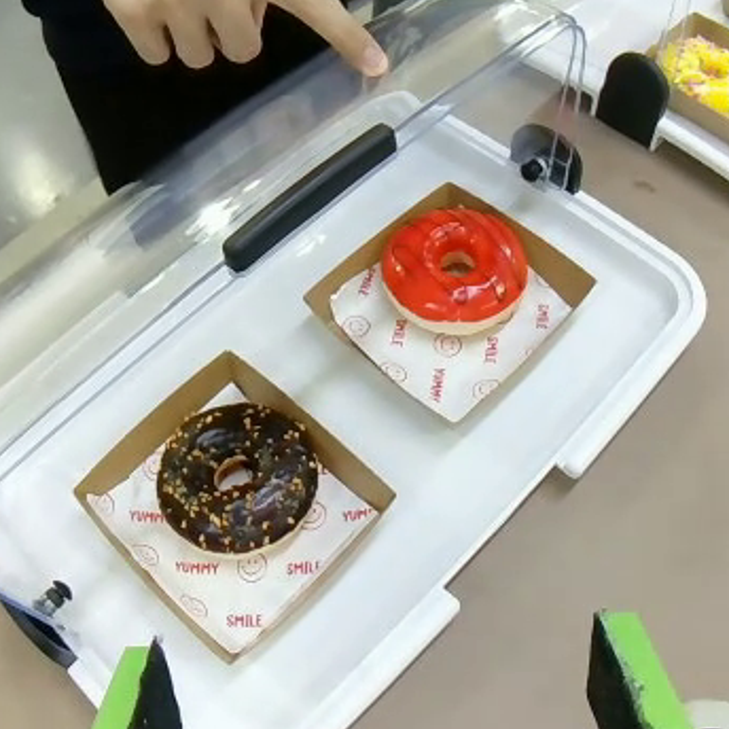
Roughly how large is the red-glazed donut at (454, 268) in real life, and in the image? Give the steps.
True span ≈ 9.2 cm
Opposite edges: (382, 271), (526, 271)
Span in pixels = 526 - 382 = 144 px
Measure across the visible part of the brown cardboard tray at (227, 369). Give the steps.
True span ≈ 14.7 cm
Opposite edges: (148, 416), (322, 590)
Span in pixels = √((322 - 148)² + (590 - 416)²) = 246 px
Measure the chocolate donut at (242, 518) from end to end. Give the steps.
True span ≈ 8.8 cm
Opposite edges: (203, 547), (271, 410)
Span in pixels = √((271 - 203)² + (547 - 410)²) = 153 px
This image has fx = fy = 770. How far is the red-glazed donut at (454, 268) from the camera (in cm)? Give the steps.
Distance = focal length · true span / span in pixels = 770 · 9.2 / 144 = 49.2 cm
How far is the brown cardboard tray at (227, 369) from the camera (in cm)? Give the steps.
Distance = focal length · true span / span in pixels = 770 · 14.7 / 246 = 46.0 cm
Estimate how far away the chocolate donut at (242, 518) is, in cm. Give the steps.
Distance = focal length · true span / span in pixels = 770 · 8.8 / 153 = 44.3 cm
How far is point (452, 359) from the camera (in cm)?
48.7
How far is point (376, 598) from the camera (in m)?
0.42
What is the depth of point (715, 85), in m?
0.56
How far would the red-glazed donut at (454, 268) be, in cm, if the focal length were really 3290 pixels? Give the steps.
Distance = focal length · true span / span in pixels = 3290 · 9.2 / 144 = 210.2 cm
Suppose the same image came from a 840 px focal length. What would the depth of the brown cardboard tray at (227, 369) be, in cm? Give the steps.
Distance = focal length · true span / span in pixels = 840 · 14.7 / 246 = 50.2 cm
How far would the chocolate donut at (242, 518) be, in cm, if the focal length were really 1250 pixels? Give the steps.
Distance = focal length · true span / span in pixels = 1250 · 8.8 / 153 = 71.9 cm
